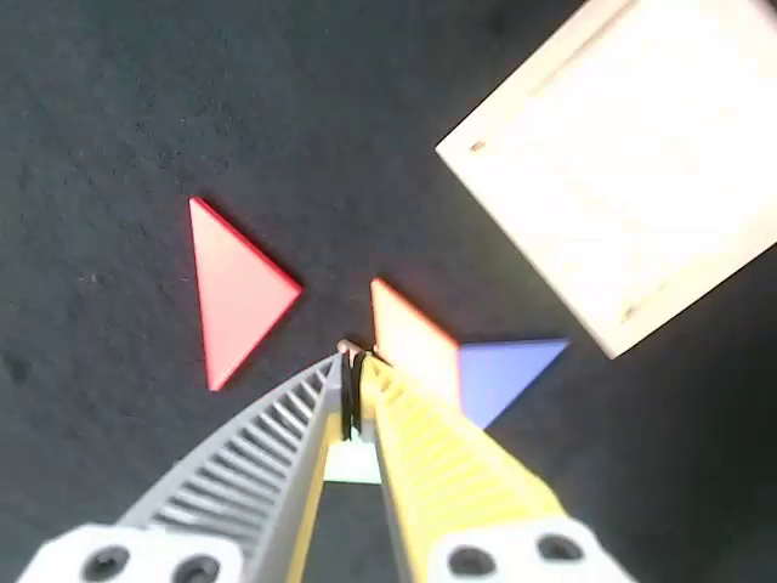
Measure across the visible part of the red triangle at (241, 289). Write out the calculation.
Real size ~ 5.0 cm
Edge pixels: (199, 294), (299, 284)
Size in pixels = sqrt((299 - 199)**2 + (294 - 284)**2) = 100 px
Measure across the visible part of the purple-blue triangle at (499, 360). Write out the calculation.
Real size ~ 2.9 cm
Edge pixels: (481, 342), (526, 388)
Size in pixels = sqrt((526 - 481)**2 + (388 - 342)**2) = 64 px
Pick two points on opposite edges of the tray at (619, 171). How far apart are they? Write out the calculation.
Real size ~ 12.3 cm
Edge pixels: (559, 28), (753, 258)
Size in pixels = sqrt((753 - 559)**2 + (258 - 28)**2) = 301 px
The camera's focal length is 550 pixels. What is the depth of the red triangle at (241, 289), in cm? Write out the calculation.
Distance from the camera = focal length * real size / size in pixels = 550 * 5.0 / 100 = 27.5 cm
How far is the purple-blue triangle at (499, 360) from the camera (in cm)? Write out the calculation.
Distance from the camera = focal length * real size / size in pixels = 550 * 2.9 / 64 = 24.9 cm
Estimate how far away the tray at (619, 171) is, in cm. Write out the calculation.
Distance from the camera = focal length * real size / size in pixels = 550 * 12.3 / 301 = 22.5 cm
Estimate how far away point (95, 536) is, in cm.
7.3
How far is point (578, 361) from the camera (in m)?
0.247
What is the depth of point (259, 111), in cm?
24.7
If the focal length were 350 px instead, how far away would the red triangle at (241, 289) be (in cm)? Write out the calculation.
Distance from the camera = focal length * real size / size in pixels = 350 * 5.0 / 100 = 17.5 cm
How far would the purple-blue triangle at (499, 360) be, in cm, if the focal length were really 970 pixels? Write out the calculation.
Distance from the camera = focal length * real size / size in pixels = 970 * 2.9 / 64 = 44.0 cm
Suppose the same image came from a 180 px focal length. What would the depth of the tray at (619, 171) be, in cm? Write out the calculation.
Distance from the camera = focal length * real size / size in pixels = 180 * 12.3 / 301 = 7.4 cm
